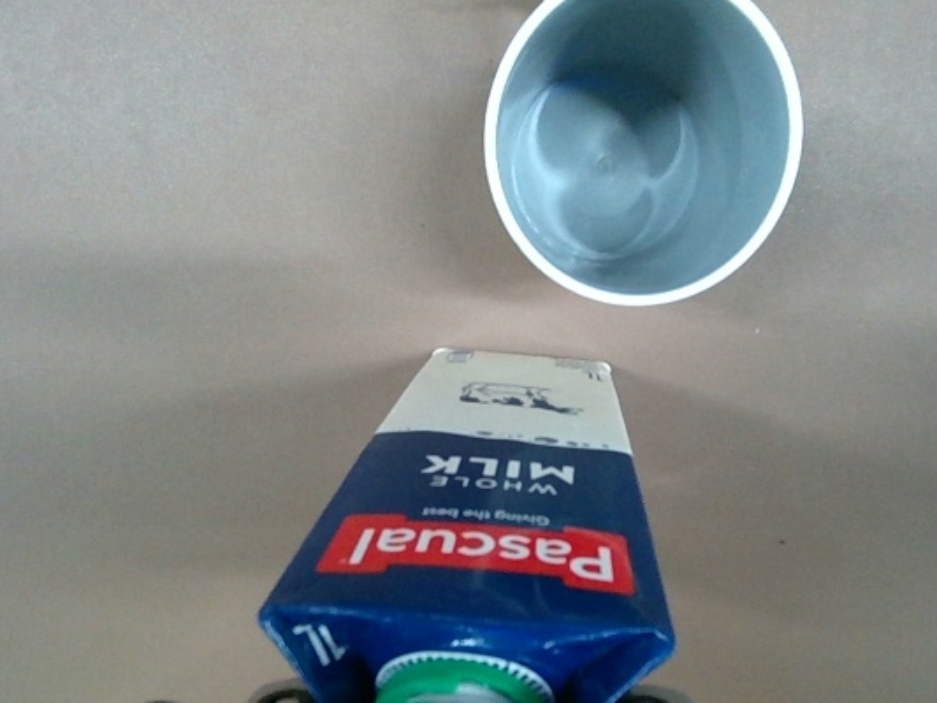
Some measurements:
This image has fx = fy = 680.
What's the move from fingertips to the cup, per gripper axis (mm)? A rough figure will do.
Right: 55 millimetres, up: 158 millimetres, forward: 109 millimetres.

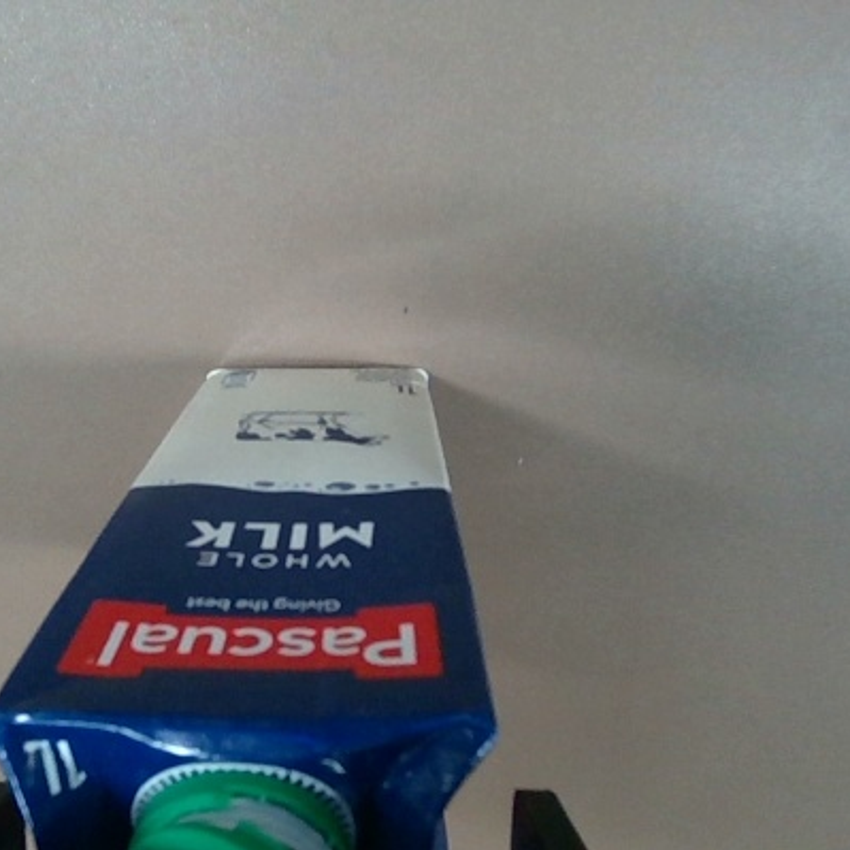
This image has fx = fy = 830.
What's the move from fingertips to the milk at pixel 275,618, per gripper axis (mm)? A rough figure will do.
Right: 3 millimetres, up: 49 millimetres, back: 25 millimetres.

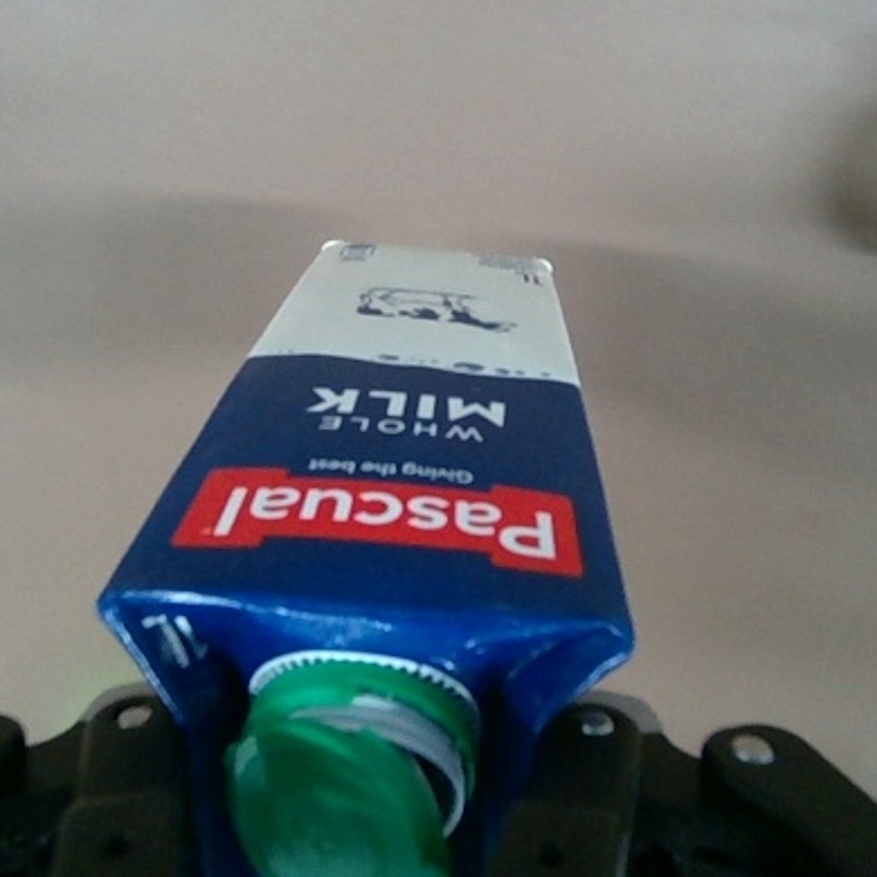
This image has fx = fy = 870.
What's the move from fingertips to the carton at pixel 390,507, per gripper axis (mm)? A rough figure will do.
Right: 3 millimetres, up: 42 millimetres, back: 34 millimetres.

